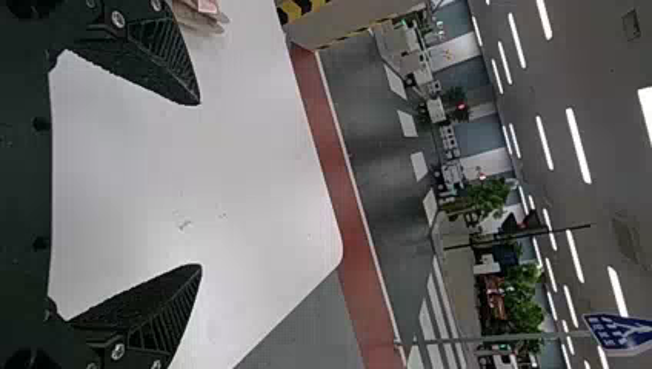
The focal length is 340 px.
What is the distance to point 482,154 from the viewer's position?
1452.5cm

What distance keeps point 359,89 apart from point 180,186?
4.343 meters

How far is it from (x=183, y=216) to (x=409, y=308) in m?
4.109

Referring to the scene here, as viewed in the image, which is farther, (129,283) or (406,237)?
(406,237)

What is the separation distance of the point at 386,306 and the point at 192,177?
130.11 inches

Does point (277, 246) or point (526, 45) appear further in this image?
point (526, 45)

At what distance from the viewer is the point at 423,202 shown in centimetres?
680.8

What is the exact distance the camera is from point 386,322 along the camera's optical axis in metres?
3.199

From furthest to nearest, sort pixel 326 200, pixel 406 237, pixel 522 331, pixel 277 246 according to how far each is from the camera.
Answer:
pixel 522 331, pixel 406 237, pixel 326 200, pixel 277 246

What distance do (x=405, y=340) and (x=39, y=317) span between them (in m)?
3.884

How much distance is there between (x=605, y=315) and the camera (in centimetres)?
258.4

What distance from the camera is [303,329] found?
1907 millimetres

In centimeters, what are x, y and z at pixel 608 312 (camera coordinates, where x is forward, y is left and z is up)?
(636.0, -532.5, -249.6)

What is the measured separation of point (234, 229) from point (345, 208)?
2670 mm

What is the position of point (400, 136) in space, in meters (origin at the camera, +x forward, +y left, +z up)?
(6.320, -1.315, 0.890)

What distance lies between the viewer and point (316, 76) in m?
3.124

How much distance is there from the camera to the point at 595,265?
6.283 m

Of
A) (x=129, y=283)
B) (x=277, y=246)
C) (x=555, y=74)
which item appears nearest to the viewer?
(x=129, y=283)

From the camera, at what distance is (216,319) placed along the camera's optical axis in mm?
302

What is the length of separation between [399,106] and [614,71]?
3.812 metres

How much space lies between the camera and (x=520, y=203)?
528.23 inches

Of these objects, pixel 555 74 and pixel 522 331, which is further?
pixel 522 331

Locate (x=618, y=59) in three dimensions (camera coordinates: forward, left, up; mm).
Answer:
(3530, -3068, 1321)
